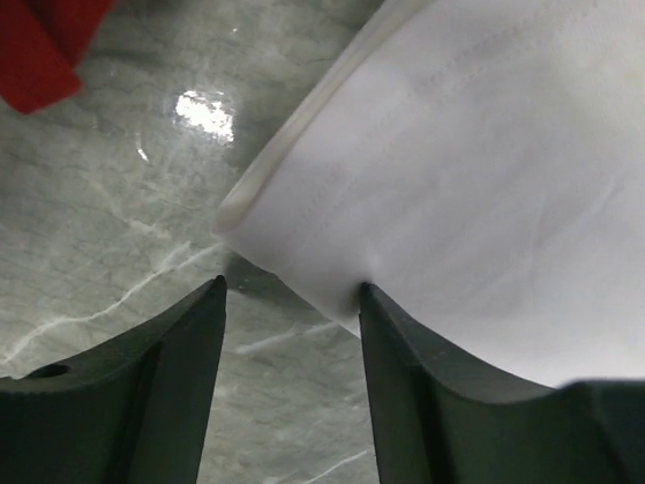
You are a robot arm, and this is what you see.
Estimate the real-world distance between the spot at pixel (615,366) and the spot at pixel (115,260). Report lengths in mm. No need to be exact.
Roughly 182 millimetres.
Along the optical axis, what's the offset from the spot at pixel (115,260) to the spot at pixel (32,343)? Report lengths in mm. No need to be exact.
Roughly 25 millimetres.
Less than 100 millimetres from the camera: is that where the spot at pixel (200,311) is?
Nope.
